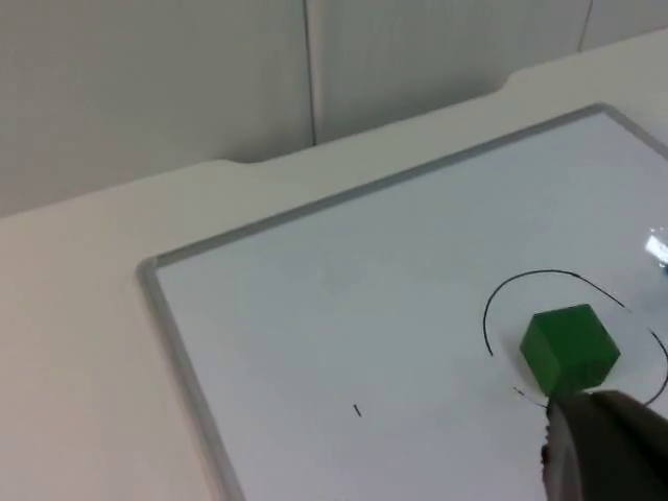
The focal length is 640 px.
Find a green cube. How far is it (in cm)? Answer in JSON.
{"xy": [571, 350], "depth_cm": 49.6}
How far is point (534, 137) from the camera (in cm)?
75.7
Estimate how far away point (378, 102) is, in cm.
81.5
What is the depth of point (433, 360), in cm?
54.9
